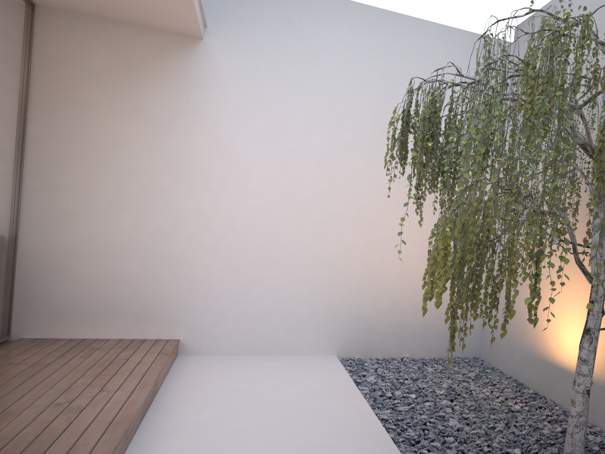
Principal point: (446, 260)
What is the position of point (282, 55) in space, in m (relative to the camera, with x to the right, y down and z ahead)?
(-1.40, -1.75, 4.26)

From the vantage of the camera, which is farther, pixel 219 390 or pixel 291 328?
pixel 291 328

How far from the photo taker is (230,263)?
4234 mm

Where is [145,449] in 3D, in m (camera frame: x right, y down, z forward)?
(-1.44, 0.92, 2.43)

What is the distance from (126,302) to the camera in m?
3.98

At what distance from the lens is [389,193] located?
469cm

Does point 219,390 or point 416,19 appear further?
point 416,19

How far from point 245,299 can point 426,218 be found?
1788mm

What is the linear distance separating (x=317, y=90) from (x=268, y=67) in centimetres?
44

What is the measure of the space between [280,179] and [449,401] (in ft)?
7.83

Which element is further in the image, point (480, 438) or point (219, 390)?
point (219, 390)

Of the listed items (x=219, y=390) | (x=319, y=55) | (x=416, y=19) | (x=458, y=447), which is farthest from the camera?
(x=416, y=19)

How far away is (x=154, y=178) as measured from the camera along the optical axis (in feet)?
13.1

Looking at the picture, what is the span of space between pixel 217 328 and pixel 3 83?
7.33 feet

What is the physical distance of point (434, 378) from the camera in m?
4.23

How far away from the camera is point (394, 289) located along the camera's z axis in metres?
4.78

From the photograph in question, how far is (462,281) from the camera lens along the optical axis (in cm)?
192

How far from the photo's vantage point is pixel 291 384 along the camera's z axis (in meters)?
3.64

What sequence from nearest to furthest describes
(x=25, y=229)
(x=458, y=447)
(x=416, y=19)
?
1. (x=458, y=447)
2. (x=25, y=229)
3. (x=416, y=19)

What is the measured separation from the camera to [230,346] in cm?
428

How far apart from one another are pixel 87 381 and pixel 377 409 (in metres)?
1.75

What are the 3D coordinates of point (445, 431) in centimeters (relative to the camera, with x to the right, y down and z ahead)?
(4, 106, 308)

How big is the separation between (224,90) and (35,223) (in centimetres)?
171
